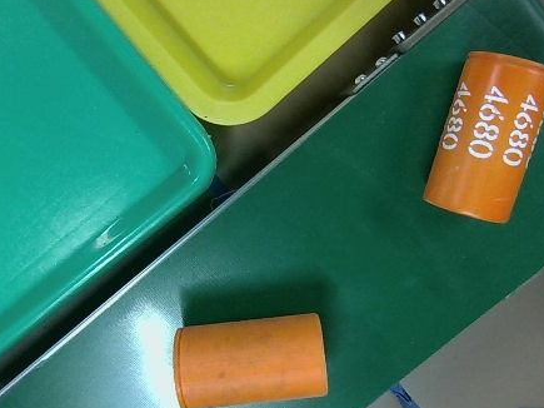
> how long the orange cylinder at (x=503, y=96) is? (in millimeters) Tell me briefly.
In real life, the orange cylinder at (x=503, y=96) is about 83 millimeters long.
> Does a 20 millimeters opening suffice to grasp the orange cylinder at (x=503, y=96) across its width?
No
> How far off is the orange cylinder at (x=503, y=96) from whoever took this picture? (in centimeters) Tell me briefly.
From where the picture was taken, the orange cylinder at (x=503, y=96) is about 29.3 centimeters away.
